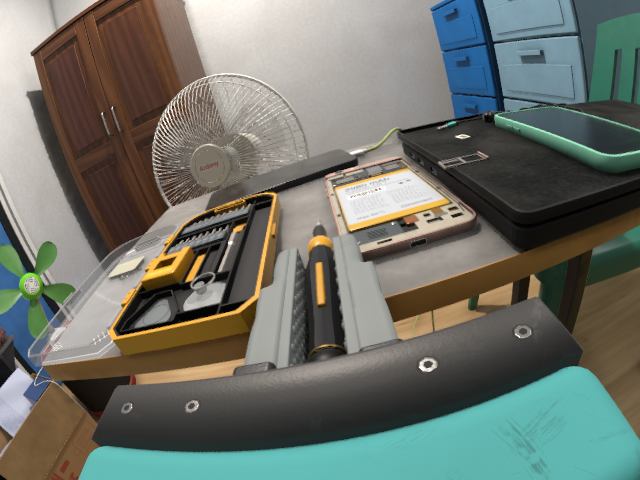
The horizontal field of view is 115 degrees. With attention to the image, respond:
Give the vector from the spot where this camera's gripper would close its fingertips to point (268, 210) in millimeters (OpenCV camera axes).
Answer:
(-41, -33, 100)

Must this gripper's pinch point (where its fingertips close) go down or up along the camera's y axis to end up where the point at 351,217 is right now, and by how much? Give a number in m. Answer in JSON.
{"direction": "up", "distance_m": 0.023}

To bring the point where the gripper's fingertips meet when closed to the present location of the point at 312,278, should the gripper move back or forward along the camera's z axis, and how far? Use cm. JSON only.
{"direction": "back", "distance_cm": 2.0}

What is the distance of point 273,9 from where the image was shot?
4.796ft

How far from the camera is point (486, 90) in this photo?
1.19 m

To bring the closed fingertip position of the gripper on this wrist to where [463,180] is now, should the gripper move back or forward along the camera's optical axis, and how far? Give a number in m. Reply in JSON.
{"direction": "forward", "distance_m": 0.021}

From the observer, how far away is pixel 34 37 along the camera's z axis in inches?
43.62

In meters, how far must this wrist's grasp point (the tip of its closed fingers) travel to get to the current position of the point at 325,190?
0.14

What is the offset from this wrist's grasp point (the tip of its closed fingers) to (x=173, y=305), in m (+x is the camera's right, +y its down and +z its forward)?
(-0.081, 0.027, 0.009)

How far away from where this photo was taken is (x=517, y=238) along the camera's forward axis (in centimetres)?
12.6

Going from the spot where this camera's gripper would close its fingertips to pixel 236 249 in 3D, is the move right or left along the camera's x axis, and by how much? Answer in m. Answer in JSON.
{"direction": "left", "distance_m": 0.051}

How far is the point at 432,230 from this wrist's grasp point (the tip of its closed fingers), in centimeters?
5.9

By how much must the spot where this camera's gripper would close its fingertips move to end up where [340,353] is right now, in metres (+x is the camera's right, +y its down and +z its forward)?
(0.006, 0.025, -0.059)

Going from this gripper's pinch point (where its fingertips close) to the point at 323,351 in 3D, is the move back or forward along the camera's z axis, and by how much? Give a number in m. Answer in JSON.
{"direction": "back", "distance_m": 0.059}

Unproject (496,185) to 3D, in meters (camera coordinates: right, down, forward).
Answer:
(0.091, -0.028, 0.147)

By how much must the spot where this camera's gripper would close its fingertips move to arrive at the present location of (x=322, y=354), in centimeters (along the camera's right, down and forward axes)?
(0.1, 2.5, -6.0)

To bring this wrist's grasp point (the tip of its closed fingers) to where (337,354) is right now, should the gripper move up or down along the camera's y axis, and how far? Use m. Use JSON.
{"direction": "down", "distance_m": 0.025}
